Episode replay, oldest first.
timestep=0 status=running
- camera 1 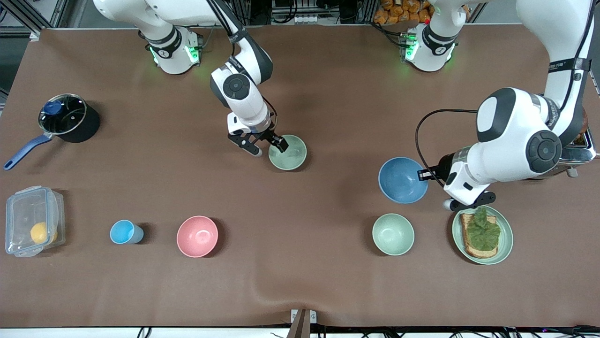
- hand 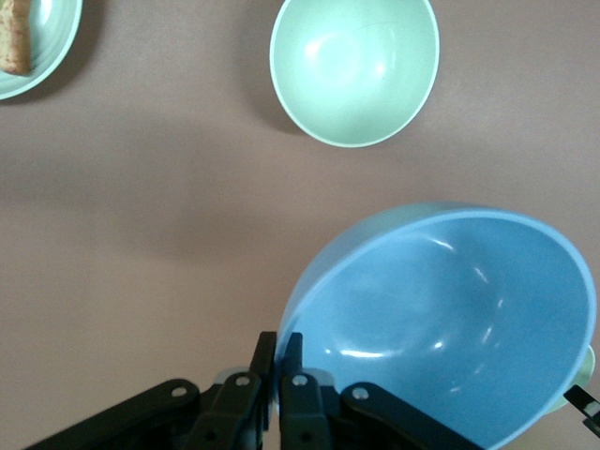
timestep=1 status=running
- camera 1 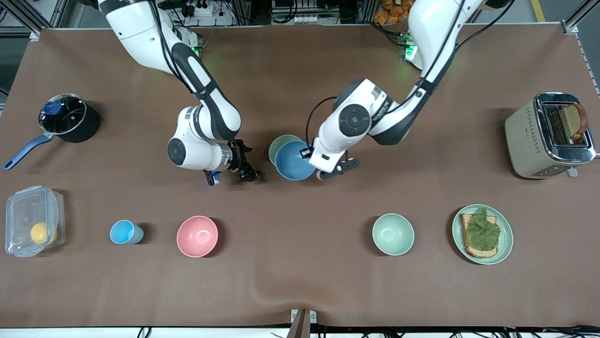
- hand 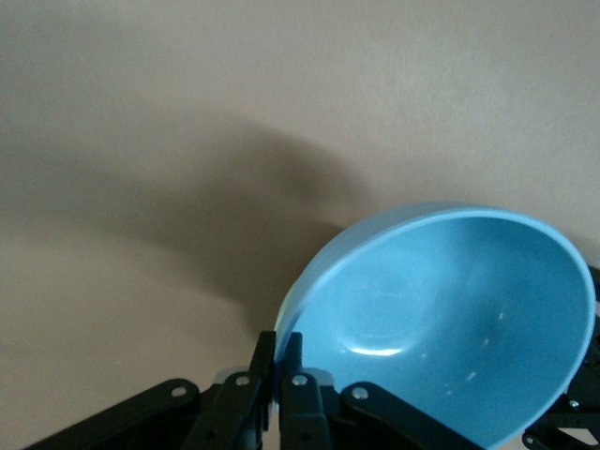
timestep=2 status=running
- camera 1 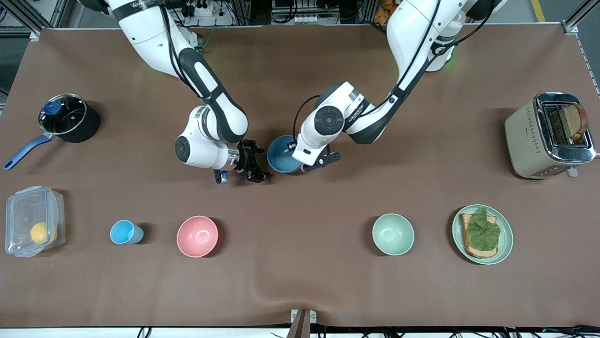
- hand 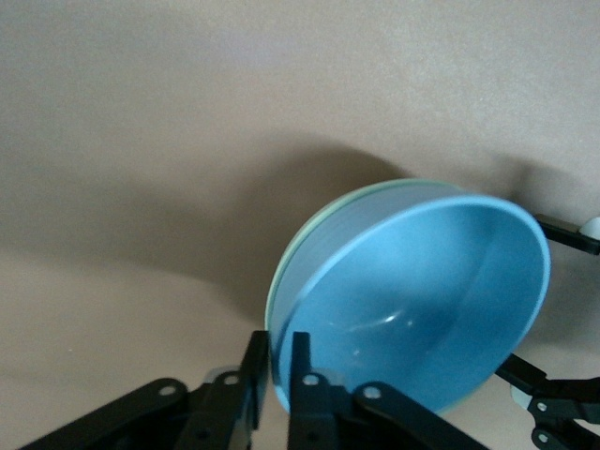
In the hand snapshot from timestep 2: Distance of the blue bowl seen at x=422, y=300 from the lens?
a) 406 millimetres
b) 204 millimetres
b
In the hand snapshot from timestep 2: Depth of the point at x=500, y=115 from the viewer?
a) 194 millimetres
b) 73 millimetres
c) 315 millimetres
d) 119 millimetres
a
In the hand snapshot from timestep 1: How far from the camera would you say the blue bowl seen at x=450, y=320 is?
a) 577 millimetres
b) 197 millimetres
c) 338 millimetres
b
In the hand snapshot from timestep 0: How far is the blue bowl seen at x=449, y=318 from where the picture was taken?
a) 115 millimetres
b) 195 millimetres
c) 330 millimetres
b
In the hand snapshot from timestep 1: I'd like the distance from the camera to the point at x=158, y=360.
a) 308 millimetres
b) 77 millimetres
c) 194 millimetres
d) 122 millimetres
a
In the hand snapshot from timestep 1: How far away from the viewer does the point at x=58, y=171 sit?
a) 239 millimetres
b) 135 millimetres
a
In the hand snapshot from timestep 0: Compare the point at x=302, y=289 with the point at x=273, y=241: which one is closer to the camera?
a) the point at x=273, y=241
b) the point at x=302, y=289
b
